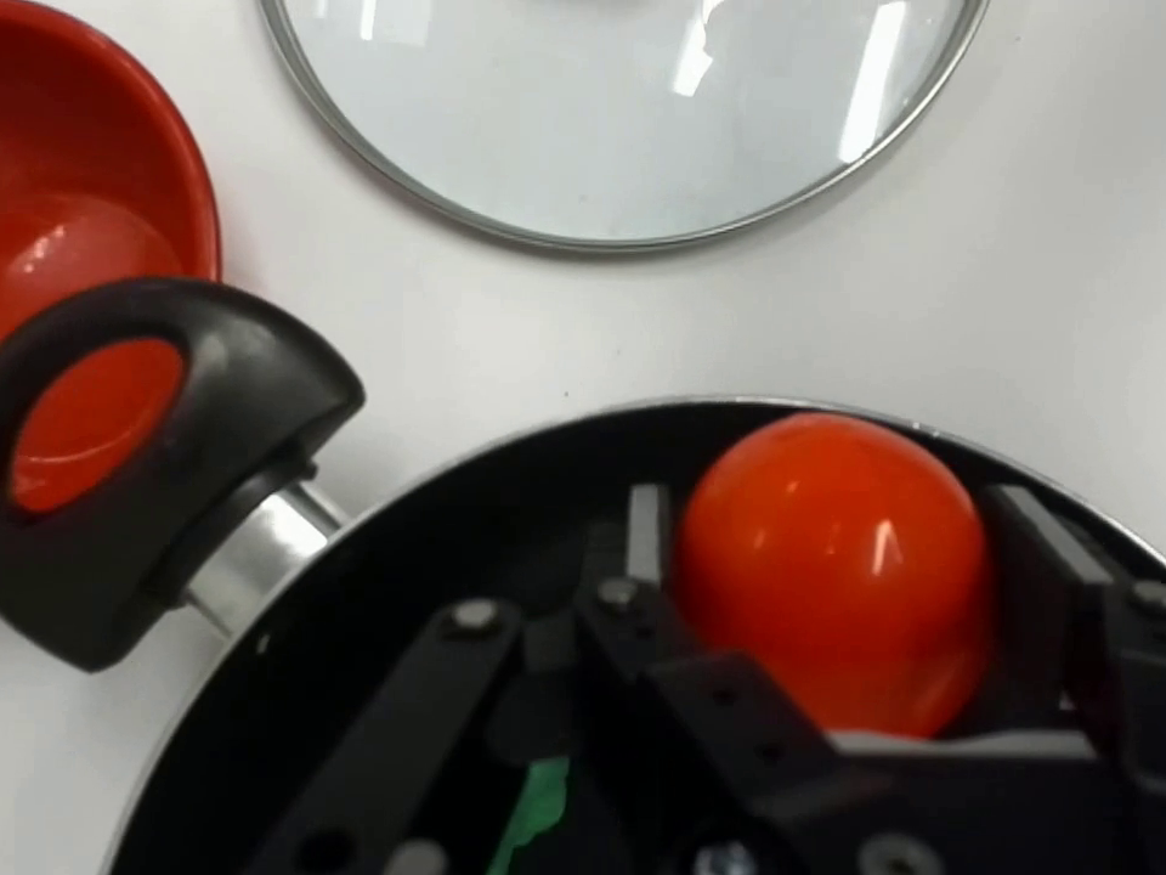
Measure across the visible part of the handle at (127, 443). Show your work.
Actual size ~ 5.7 cm
Edge pixels: (11, 333), (225, 537)
Apparent size = sqrt((225 - 11)**2 + (537 - 333)**2) = 296 px
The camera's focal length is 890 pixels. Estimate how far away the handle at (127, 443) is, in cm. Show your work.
Depth = focal length * actual size / apparent size = 890 * 5.7 / 296 = 17.1 cm
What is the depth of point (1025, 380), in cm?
27.5
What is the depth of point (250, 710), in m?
0.187
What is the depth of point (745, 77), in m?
0.287
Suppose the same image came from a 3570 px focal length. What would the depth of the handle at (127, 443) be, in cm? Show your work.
Depth = focal length * actual size / apparent size = 3570 * 5.7 / 296 = 68.7 cm
